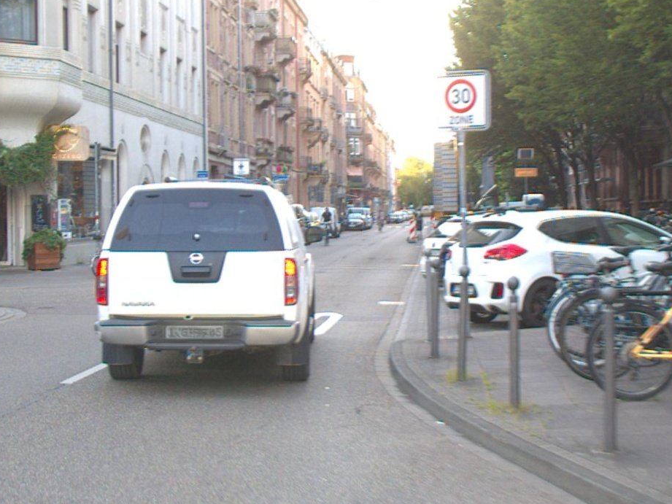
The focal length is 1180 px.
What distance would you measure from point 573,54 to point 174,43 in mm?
21851

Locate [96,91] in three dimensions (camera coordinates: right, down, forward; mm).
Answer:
(-7300, -4661, 35607)

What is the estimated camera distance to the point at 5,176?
28801 mm

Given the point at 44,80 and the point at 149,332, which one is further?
the point at 44,80

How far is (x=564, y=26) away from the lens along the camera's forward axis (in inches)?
1170

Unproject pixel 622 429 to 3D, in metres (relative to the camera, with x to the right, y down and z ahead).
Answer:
(1.83, 1.08, 7.63)

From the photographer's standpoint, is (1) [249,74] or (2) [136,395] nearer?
(2) [136,395]

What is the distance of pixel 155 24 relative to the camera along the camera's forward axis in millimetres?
43418

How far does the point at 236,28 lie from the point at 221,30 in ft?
14.1

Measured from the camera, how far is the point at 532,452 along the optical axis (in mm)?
7239

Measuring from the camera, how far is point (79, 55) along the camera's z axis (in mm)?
31503

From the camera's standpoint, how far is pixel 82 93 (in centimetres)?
3169

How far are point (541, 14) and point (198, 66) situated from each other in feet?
80.4

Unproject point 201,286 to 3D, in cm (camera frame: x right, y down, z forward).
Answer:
(-111, 26, 965)

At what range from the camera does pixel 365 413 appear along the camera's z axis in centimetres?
926

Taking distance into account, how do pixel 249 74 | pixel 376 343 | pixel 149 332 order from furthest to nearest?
pixel 249 74 → pixel 376 343 → pixel 149 332

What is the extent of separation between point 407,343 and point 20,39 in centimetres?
1957

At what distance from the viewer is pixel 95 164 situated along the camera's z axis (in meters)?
36.3

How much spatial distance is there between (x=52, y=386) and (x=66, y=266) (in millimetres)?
22016

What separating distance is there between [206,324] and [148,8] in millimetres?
34400

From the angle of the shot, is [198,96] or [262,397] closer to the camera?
[262,397]

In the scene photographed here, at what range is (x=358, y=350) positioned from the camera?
1327 centimetres

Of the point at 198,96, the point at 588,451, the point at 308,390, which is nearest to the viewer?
the point at 588,451
